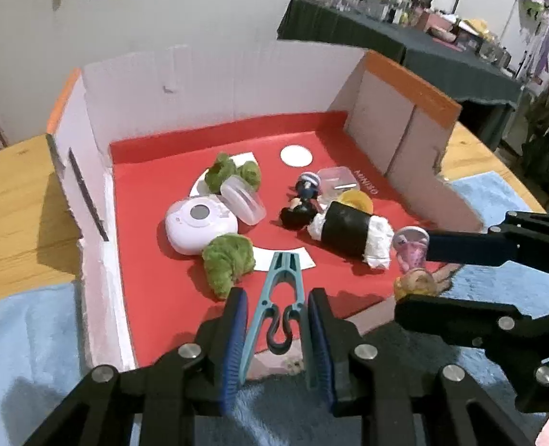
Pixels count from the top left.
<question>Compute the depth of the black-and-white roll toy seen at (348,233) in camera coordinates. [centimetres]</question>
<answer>Around 20.9 centimetres</answer>
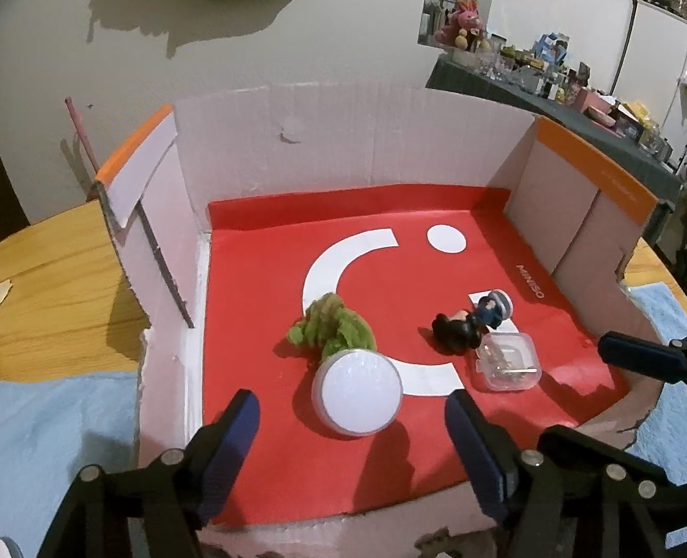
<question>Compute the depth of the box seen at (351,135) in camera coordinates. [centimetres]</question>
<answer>Around 20.6 centimetres</answer>
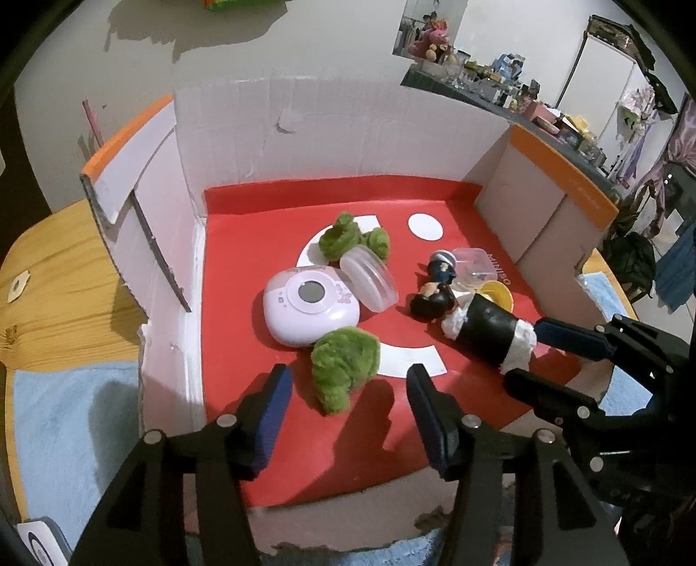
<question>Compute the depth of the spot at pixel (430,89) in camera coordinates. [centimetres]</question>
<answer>Around 78.3 centimetres</answer>
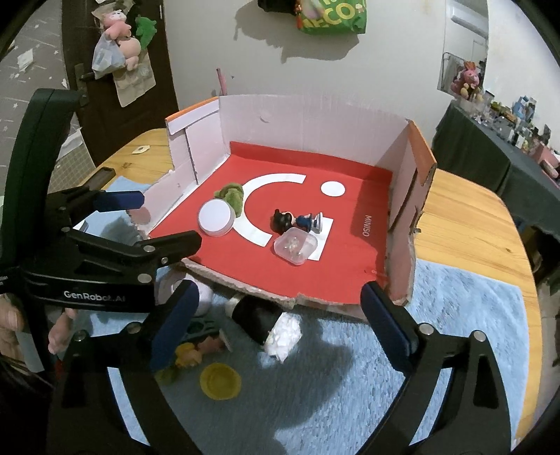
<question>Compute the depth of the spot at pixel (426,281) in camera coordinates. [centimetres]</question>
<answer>Around 17.8 centimetres</answer>
